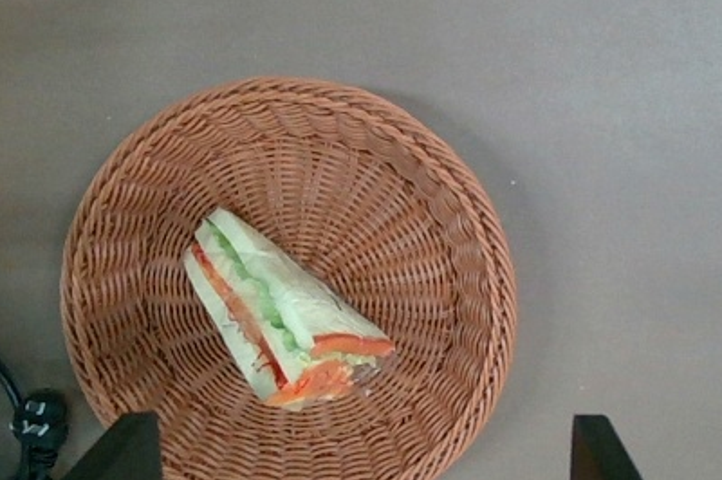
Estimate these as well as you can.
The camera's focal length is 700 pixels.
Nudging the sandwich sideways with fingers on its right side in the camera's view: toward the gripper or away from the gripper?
away from the gripper
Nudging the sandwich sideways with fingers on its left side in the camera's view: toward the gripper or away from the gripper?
toward the gripper
